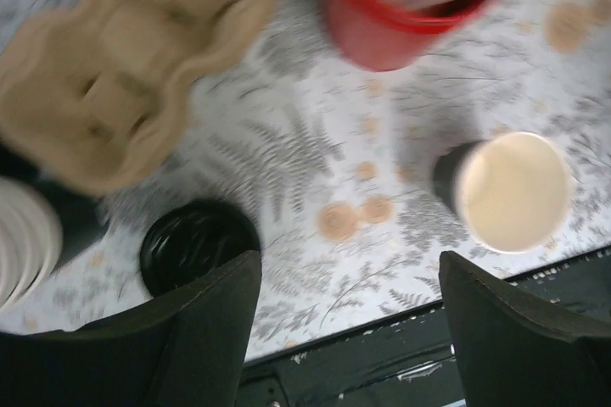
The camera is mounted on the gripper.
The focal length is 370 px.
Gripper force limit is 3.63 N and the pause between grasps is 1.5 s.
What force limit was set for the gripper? 3.63 N
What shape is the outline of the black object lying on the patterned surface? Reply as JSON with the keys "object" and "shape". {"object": "black object", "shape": "round"}
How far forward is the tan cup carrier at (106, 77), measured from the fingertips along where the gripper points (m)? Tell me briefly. About 0.170 metres.
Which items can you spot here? A tan molded carrier, a red container, a cup with a pale lid or top, a round black object, some stacked white round items and two dark gripper fingers are in view.
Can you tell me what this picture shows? It is a blurry view past two dark gripper fingers onto a white surface with a leafy pattern, with cups, lids and a molded carrier around it.
